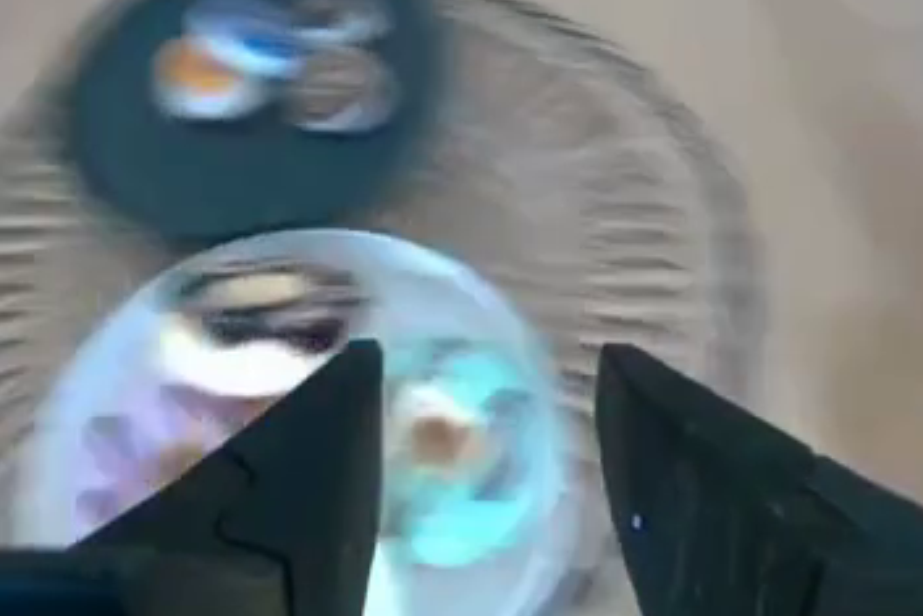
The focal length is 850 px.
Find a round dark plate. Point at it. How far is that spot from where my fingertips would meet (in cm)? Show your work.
Where the fingertips would meet: at (492, 400), depth ≈ 10.9 cm
Round dark plate: at (216, 182), depth ≈ 39.8 cm
Forward = object depth - fingertip depth = 39.8 - 10.9 = 28.9 cm
Right of the fingertips ≈ -10.1 cm
Down from the fingertips ≈ -5.3 cm
Straight-line distance = √(forward² + right² + down²) = √(28.9² + (-10.1)² + (-5.3)²) = 31.1 cm
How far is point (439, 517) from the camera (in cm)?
27.6
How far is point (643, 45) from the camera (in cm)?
43.9
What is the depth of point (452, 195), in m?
0.392
